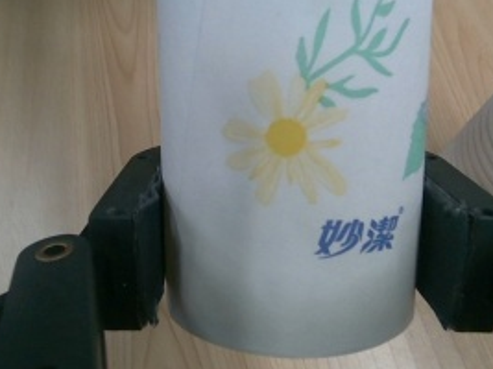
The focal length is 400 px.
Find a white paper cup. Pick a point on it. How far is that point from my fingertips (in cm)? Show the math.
Where the fingertips would meet: pixel (278, 174), depth: about 11.2 cm
White paper cup: pixel (294, 8), depth: about 6.2 cm
Ahead = object depth - fingertip depth = 6.2 - 11.2 = -5.0 cm
Right of the fingertips: about -0.1 cm
Down from the fingertips: about -2.9 cm
Distance = sqrt(ahead^2 + right^2 + down^2) = sqrt((-5.0)^2 + (-0.1)^2 + (-2.9)^2) = 5.8 cm
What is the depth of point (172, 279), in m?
0.08
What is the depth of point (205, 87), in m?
0.07
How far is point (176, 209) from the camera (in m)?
0.08
